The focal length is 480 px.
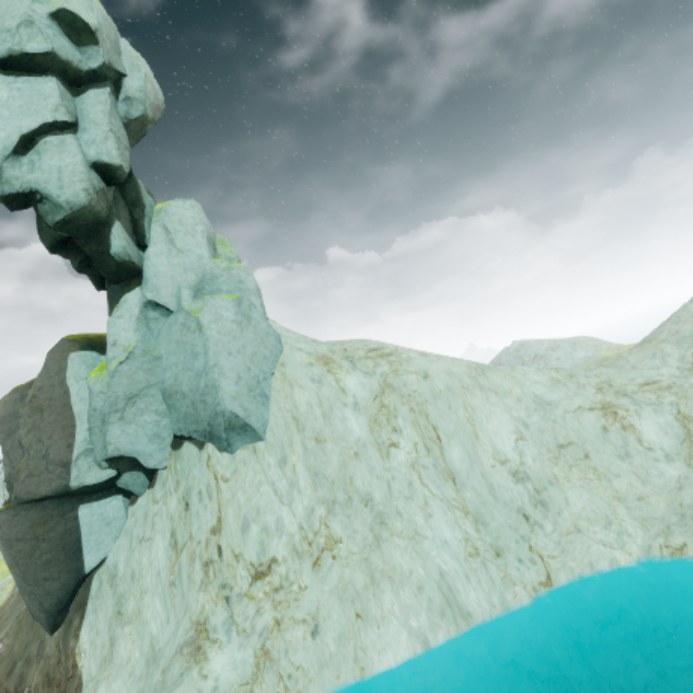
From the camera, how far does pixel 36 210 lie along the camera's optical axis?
59.2ft

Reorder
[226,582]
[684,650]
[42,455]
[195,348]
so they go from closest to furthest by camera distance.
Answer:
[684,650] < [226,582] < [195,348] < [42,455]

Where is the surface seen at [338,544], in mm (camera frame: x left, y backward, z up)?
(207, -17746, -6950)

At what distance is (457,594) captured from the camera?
16.1 m

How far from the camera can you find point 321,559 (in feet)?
57.8

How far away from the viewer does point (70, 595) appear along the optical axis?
69.3 ft

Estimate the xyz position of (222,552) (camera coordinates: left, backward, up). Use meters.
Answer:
(4.44, -18.78, -7.45)

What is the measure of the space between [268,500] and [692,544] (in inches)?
570

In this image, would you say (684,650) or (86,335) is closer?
(684,650)

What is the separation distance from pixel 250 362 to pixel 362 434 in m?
5.52

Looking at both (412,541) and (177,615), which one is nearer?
(412,541)

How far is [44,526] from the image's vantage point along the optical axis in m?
21.4

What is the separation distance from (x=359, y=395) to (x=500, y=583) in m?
8.74

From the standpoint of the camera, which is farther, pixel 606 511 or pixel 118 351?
pixel 118 351

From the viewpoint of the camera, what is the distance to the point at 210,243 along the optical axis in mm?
23325

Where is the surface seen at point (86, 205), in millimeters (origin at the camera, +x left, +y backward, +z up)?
(9307, -18029, 5150)

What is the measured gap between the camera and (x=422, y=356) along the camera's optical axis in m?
22.2

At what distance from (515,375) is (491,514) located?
266 inches

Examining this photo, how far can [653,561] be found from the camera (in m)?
15.3

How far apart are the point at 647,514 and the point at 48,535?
23.0 m

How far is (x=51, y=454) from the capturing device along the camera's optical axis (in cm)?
2105

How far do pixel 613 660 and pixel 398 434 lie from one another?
9.78 metres

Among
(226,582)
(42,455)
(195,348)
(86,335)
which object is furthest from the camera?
(86,335)
